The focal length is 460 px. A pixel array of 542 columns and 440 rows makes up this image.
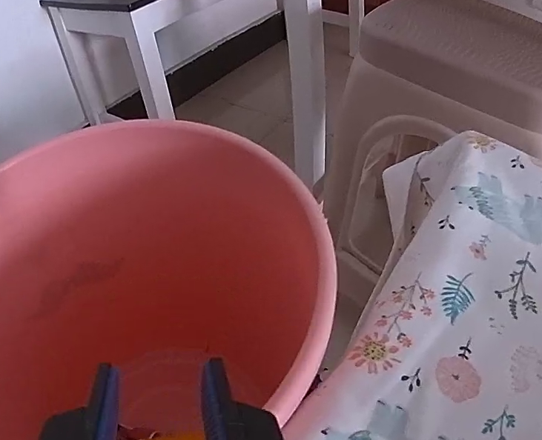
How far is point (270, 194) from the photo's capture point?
22.8cm

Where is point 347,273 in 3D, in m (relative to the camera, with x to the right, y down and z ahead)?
(0.121, 0.081, 0.708)

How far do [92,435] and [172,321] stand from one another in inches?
11.24

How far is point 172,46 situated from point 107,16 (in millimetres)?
513

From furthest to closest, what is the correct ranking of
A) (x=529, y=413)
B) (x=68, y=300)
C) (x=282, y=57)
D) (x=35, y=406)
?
(x=282, y=57), (x=68, y=300), (x=35, y=406), (x=529, y=413)

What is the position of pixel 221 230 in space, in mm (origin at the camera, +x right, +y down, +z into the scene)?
(-30, 6, 275)

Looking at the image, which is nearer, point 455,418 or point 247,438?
point 247,438

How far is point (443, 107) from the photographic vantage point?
45.8 cm

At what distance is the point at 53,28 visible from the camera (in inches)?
34.36

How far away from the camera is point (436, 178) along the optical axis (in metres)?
0.31

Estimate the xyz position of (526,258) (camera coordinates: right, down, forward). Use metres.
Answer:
(0.147, 0.018, 0.228)

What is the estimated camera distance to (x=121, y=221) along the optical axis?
11.77 inches

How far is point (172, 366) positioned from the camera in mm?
368

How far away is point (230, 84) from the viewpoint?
140.4 centimetres

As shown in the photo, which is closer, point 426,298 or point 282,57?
point 426,298

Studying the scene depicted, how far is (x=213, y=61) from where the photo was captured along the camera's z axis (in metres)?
1.36

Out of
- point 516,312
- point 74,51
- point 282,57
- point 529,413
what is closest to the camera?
point 529,413

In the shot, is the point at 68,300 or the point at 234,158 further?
the point at 68,300

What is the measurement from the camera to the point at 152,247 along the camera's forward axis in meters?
0.31

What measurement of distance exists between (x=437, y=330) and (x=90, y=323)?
258 millimetres

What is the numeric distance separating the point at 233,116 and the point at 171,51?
25.8 centimetres

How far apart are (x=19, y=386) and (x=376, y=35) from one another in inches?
19.36

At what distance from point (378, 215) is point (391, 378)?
0.46 metres
